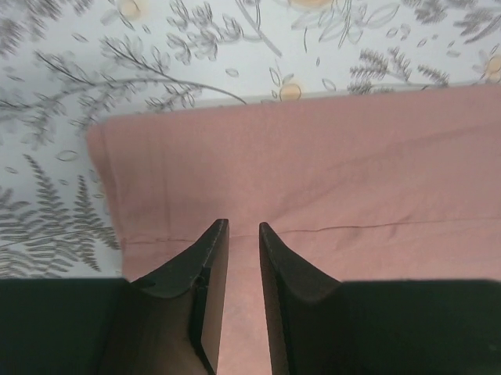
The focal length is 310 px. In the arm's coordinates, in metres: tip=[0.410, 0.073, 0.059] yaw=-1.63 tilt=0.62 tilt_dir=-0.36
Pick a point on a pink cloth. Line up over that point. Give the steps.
Pink cloth: at (378, 185)
Where the gripper would land: (228, 200)
Error right in the image ~ 0.101 m
Error up in the image ~ 0.005 m
Image right, in the arm's axes = (cos(yaw), sin(yaw)) = (cos(-1.63), sin(-1.63)) = (-0.059, -0.998)
Image up, in the arm's axes = (-sin(yaw), cos(yaw)) = (0.998, -0.059)
Move = error right * image right + error up * image up = 0.101 * (-0.059, -0.998) + 0.005 * (0.998, -0.059) = (-0.001, -0.101) m
Goal = tip + move = (0.410, 0.073) + (-0.001, -0.101) = (0.409, -0.028) m
Distance to move = sqrt((-0.001)**2 + (-0.101)**2) = 0.101 m
Already lined up (within 0.02 m)? 0.101 >= 0.02, so no
